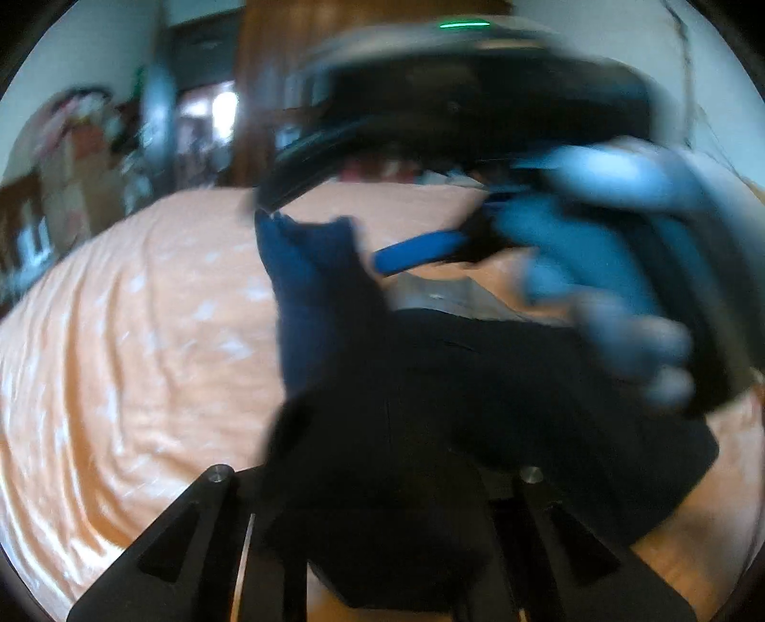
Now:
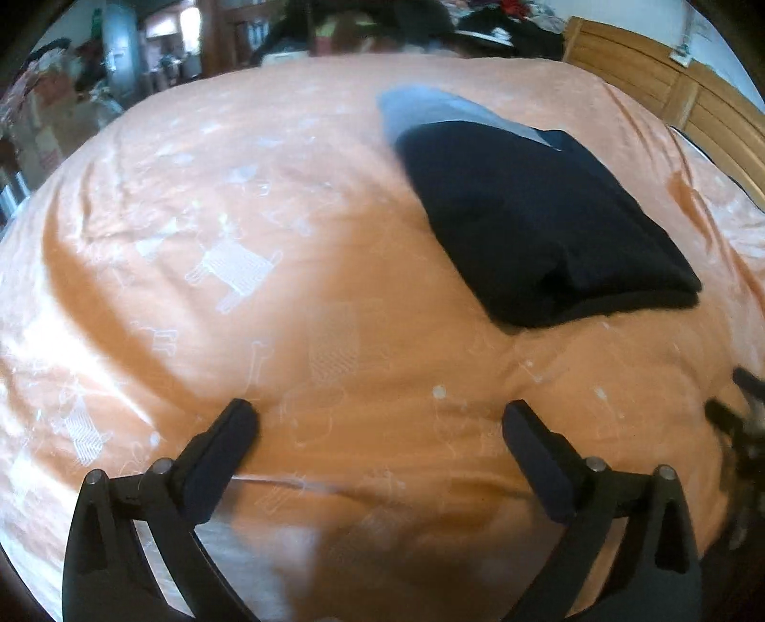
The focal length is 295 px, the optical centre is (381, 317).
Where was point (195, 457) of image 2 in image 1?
on the gripper
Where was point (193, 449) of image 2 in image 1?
on the gripper
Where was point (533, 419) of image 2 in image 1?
on the gripper
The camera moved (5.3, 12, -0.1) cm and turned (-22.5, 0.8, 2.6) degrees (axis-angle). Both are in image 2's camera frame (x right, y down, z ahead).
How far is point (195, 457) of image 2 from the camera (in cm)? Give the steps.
Same point in image 1: it moves with the camera, so can't triangulate
Estimated depth ≈ 6.2 cm
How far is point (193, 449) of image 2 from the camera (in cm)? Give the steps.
Same point in image 1: it moves with the camera, so can't triangulate
Estimated depth ≈ 6.4 cm
